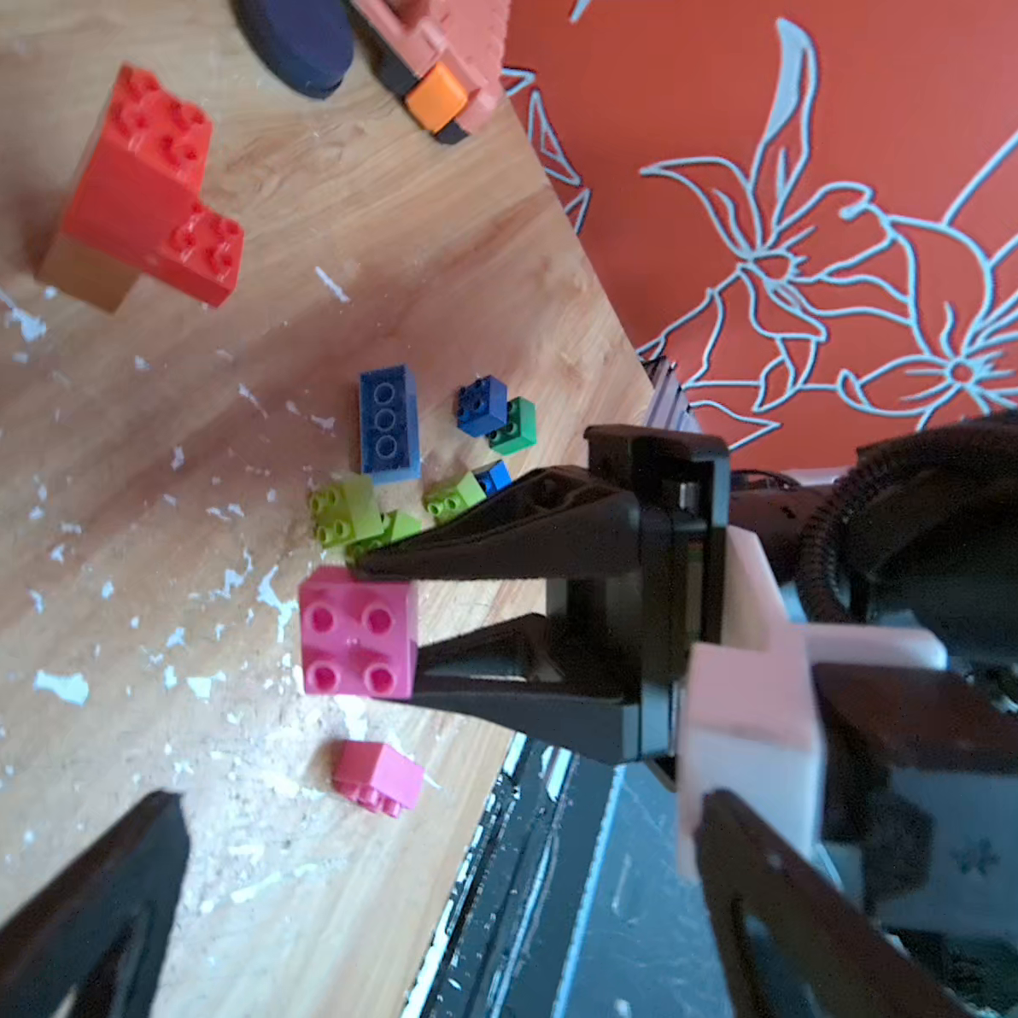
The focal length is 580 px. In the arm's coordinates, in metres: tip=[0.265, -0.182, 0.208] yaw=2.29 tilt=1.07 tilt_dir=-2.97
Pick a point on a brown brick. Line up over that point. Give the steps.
Brown brick: at (88, 270)
Going straight down, the gripper lands at: (102, 775)
Error right in the picture ≈ -0.049 m
Error up in the picture ≈ 0.184 m
Picture right, in the arm's axes = (cos(yaw), sin(yaw)) = (cos(2.29), sin(2.29)) = (-0.659, 0.752)
Picture up, in the arm's axes = (-sin(yaw), cos(yaw)) = (-0.752, -0.659)
Move = error right × picture right + error up × picture up = -0.049 × (-0.659, 0.752) + 0.184 × (-0.752, -0.659) = (-0.106, -0.158) m
New position = tip + move = (0.265, -0.182) + (-0.106, -0.158) = (0.159, -0.340) m
Length of the move = √((-0.106)² + (-0.158)²) = 0.190 m
Lined up before the move (within 0.02 m)? 0.190 ≥ 0.02, so no
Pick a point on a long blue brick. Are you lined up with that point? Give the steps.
Long blue brick: at (389, 424)
Going straight down, the gripper lands at: (102, 775)
Error right in the picture ≈ 0.120 m
Error up in the picture ≈ 0.181 m
Picture right, in the arm's axes = (cos(yaw), sin(yaw)) = (cos(2.29), sin(2.29)) = (-0.659, 0.752)
Picture up, in the arm's axes = (-sin(yaw), cos(yaw)) = (-0.752, -0.659)
Move = error right × picture right + error up × picture up = 0.120 × (-0.659, 0.752) + 0.181 × (-0.752, -0.659) = (-0.215, -0.029) m
New position = tip + move = (0.265, -0.182) + (-0.215, -0.029) = (0.050, -0.211) m
Length of the move = √((-0.215)² + (-0.029)²) = 0.217 m
Lined up (within 0.02 m)? 0.217 ≥ 0.02, so no
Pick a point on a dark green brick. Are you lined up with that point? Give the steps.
Dark green brick: at (515, 425)
Going straight down, the gripper lands at: (102, 775)
Error right in the picture ≈ 0.231 m
Error up in the picture ≈ 0.217 m
Picture right, in the arm's axes = (cos(yaw), sin(yaw)) = (cos(2.29), sin(2.29)) = (-0.659, 0.752)
Picture up, in the arm's axes = (-sin(yaw), cos(yaw)) = (-0.752, -0.659)
Move = error right × picture right + error up × picture up = 0.231 × (-0.659, 0.752) + 0.217 × (-0.752, -0.659) = (-0.315, 0.031) m
New position = tip + move = (0.265, -0.182) + (-0.315, 0.031) = (-0.050, -0.151) m
Length of the move = √((-0.315)² + 0.031²) = 0.317 m
Lined up (within 0.02 m)? 0.317 ≥ 0.02, so no
